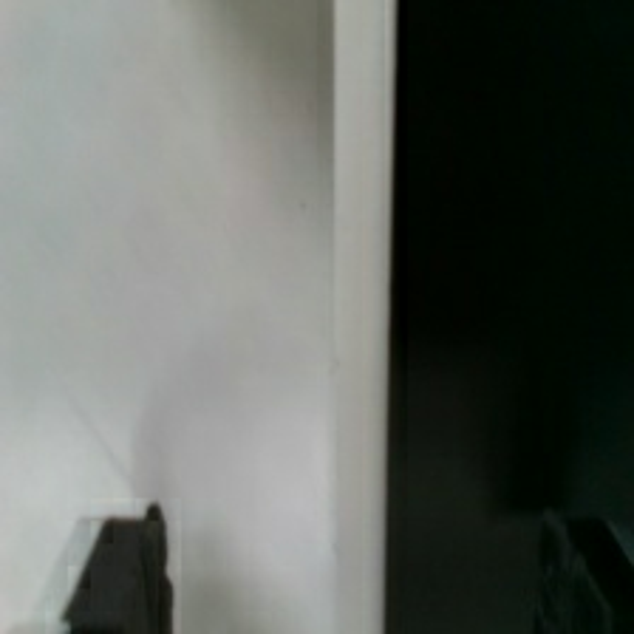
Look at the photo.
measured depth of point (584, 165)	7.9 cm
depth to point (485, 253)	8.2 cm
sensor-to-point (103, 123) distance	7.9 cm
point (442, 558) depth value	9.4 cm
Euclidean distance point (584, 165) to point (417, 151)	3.0 cm
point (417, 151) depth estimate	7.8 cm
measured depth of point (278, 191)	8.0 cm
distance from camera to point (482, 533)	9.3 cm
